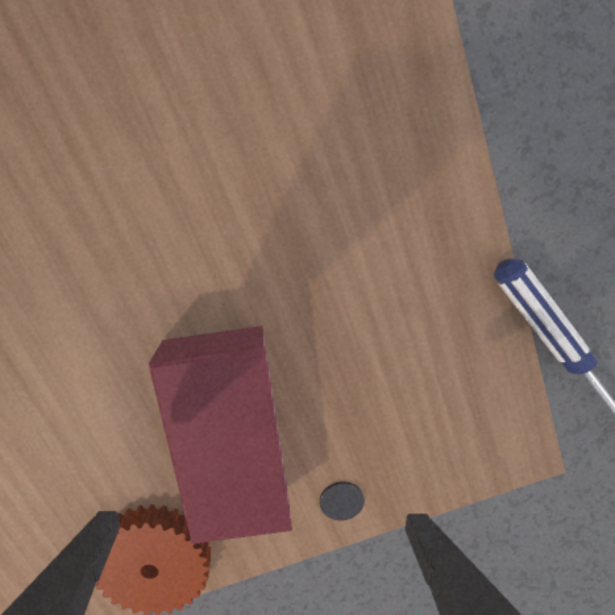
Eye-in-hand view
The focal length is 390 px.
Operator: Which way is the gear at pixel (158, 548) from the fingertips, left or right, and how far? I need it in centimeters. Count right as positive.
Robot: -4.5
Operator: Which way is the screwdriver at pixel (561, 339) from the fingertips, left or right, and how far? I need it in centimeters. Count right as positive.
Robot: 11.3
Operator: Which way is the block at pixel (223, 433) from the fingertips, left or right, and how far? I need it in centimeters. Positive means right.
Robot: -1.4
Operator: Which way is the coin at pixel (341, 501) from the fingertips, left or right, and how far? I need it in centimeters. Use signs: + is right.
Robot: 3.6
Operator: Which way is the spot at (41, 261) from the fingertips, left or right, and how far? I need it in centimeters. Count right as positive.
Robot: -8.4
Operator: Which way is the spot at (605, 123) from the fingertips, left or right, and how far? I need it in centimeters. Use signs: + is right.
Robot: 12.1
